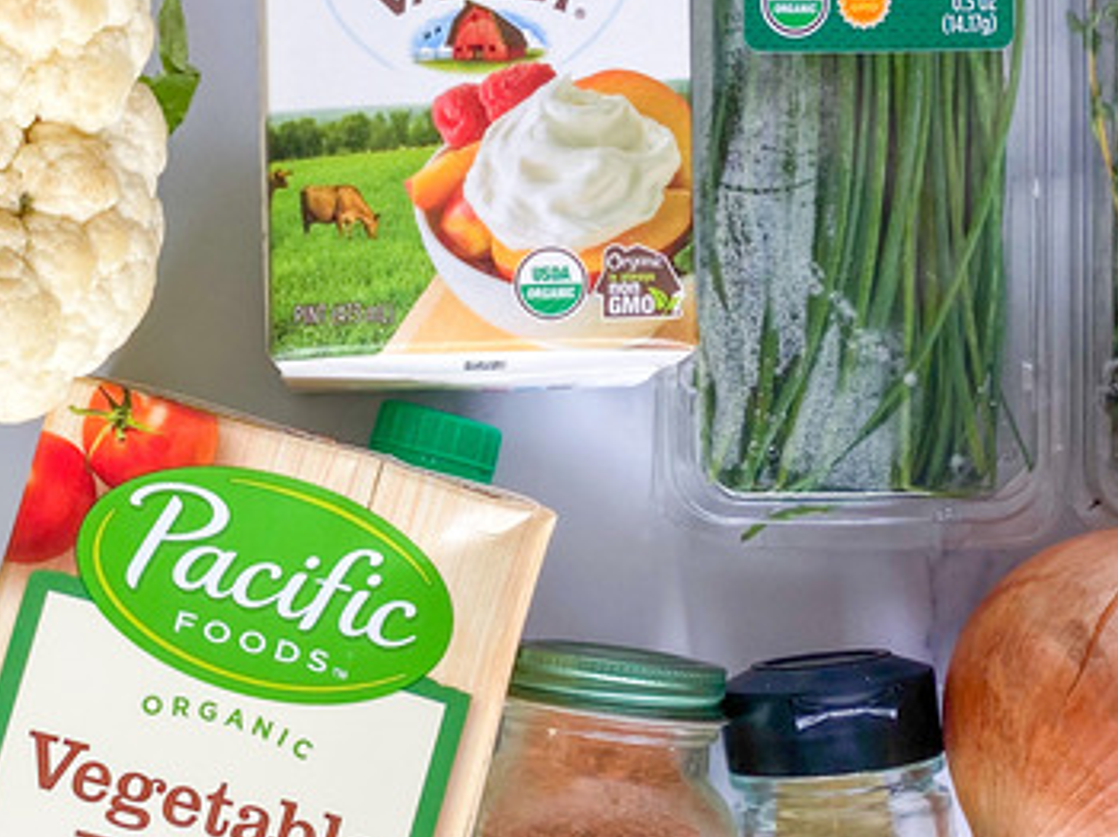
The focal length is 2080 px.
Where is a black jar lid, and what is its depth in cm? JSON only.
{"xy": [832, 714], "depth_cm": 38.8}
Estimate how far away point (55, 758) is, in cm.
37.7
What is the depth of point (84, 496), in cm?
38.0
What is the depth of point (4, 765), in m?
0.378
